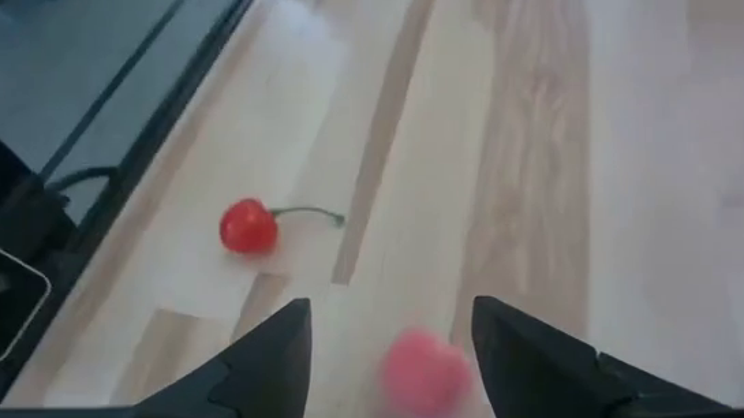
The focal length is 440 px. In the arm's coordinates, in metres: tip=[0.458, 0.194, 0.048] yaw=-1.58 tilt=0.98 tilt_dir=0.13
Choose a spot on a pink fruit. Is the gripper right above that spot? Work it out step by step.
Pink fruit: at (426, 374)
Spot straight below the gripper: (406, 357)
Offset right in the image ≈ 0.005 m
Offset up in the image ≈ -0.005 m
Image right, in the arm's axes = (cos(yaw), sin(yaw)) = (cos(-1.58), sin(-1.58)) = (-0.009, -1.000)
Image up, in the arm's axes = (-sin(yaw), cos(yaw)) = (1.000, -0.009)
Move = offset right × image right + offset up × image up = 0.005 × (-0.009, -1.000) + (-0.005) × (1.000, -0.009) = (-0.005, -0.005) m
New position = tip + move = (0.458, 0.194) + (-0.005, -0.005) = (0.453, 0.189) m
Length of the move = √((-0.005)² + (-0.005)²) = 0.007 m
Lined up (within 0.02 m)? 0.007 < 0.02, so yes
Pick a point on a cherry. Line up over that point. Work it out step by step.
Cherry: at (247, 226)
Spot straight below the gripper: (406, 357)
Offset right in the image ≈ -0.065 m
Offset up in the image ≈ 0.065 m
Image right, in the arm's axes = (cos(yaw), sin(yaw)) = (cos(-1.58), sin(-1.58)) = (-0.009, -1.000)
Image up, in the arm's axes = (-sin(yaw), cos(yaw)) = (1.000, -0.009)
Move = offset right × image right + offset up × image up = -0.065 × (-0.009, -1.000) + 0.065 × (1.000, -0.009) = (0.066, 0.064) m
New position = tip + move = (0.458, 0.194) + (0.066, 0.064) = (0.524, 0.258) m
Length of the move = √(0.066² + 0.064²) = 0.092 m
Lined up already (within 0.02 m)? 0.092 ≥ 0.02, so no
